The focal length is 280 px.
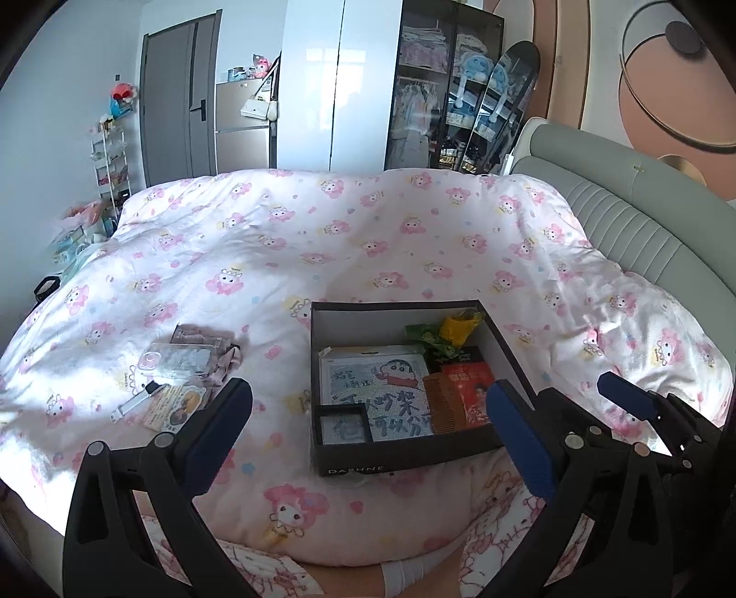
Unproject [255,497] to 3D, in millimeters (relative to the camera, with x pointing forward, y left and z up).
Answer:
(270, 138, -247)

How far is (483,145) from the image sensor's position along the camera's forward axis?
1848 mm

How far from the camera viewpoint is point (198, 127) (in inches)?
73.73

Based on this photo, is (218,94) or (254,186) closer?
(254,186)

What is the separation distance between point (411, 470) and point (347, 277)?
43.5 cm

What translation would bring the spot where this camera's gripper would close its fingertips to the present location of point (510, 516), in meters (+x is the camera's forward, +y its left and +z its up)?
(0.084, -0.161, -0.209)

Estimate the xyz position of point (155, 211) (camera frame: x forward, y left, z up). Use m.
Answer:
(0.826, 0.806, 0.334)

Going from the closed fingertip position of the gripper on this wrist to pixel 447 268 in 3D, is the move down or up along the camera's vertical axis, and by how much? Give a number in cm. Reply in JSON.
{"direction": "up", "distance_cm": 11.5}

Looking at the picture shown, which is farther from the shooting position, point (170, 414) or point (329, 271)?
point (329, 271)

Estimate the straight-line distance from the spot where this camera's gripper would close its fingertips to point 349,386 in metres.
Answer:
0.284

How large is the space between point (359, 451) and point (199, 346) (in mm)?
325

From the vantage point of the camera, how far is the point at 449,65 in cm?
145.4

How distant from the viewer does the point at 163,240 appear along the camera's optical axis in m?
0.661

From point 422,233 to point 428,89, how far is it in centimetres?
152.2

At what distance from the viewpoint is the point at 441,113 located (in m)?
1.706

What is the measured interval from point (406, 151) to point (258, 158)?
1.091 metres

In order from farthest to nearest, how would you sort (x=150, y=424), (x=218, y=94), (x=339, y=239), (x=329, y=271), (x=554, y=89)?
(x=218, y=94) → (x=554, y=89) → (x=339, y=239) → (x=329, y=271) → (x=150, y=424)

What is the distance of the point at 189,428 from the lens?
0.069 metres

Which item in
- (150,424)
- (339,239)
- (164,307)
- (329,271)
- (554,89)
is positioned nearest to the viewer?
(150,424)

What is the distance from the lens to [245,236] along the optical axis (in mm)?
729

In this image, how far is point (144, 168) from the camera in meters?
1.956

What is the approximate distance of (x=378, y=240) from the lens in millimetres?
803

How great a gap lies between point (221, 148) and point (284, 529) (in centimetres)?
229.0

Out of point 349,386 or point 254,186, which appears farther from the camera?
point 254,186

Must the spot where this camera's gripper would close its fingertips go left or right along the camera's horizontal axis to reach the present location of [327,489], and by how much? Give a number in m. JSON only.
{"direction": "left", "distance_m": 0.048}

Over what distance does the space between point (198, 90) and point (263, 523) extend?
2868 mm

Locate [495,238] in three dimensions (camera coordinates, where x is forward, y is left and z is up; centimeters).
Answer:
(82.1, -40.8, 19.1)
